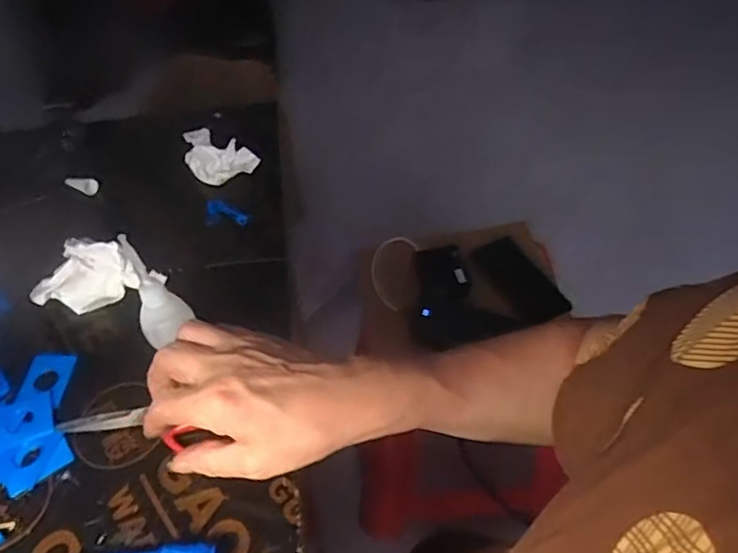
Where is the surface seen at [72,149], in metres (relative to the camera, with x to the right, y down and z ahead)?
(-0.288, -0.123, 0.569)

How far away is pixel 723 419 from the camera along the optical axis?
22.2 cm

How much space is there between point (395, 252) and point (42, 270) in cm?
48.8

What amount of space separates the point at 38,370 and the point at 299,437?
226mm

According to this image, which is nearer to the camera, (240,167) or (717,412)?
(717,412)

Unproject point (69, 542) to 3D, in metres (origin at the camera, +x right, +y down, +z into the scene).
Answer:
(-0.179, 0.159, 0.350)

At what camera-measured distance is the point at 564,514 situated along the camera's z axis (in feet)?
0.89

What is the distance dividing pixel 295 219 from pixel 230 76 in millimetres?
369

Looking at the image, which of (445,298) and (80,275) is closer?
(80,275)

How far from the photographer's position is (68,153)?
565mm

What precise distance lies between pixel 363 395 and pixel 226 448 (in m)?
0.09

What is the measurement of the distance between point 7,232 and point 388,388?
1.231ft

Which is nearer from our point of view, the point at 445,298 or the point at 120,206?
the point at 120,206

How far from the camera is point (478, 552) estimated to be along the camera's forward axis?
536mm

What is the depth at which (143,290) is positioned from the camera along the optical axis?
15.44 inches

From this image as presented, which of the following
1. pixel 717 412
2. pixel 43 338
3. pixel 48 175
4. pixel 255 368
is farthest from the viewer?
pixel 48 175

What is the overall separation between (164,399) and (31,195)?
0.30m

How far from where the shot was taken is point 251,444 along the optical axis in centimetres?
32.8

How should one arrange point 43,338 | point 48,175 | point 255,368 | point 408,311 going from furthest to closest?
point 408,311 > point 48,175 > point 43,338 > point 255,368

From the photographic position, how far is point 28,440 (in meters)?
0.39

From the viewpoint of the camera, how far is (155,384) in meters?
0.38

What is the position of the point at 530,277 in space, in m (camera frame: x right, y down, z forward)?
(0.232, 0.001, 0.848)

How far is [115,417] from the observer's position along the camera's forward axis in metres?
0.39
